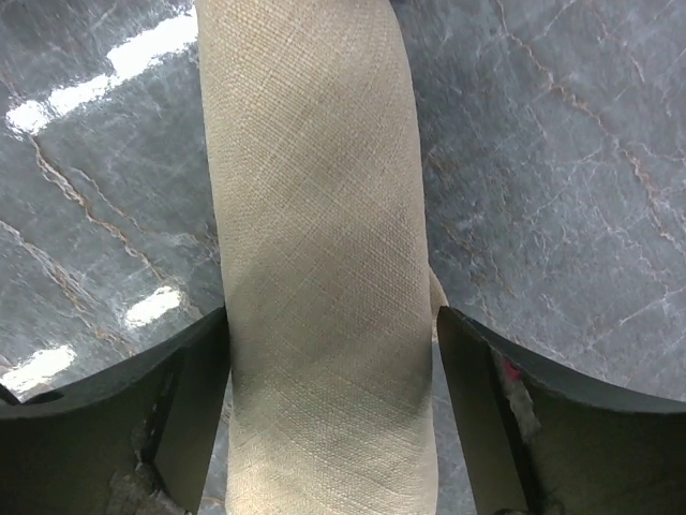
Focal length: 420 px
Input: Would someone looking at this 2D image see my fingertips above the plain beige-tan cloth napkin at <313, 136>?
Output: no
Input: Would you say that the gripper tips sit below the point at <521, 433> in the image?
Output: no
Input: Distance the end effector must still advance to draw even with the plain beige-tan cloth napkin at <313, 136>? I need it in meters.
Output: roughly 0.01 m
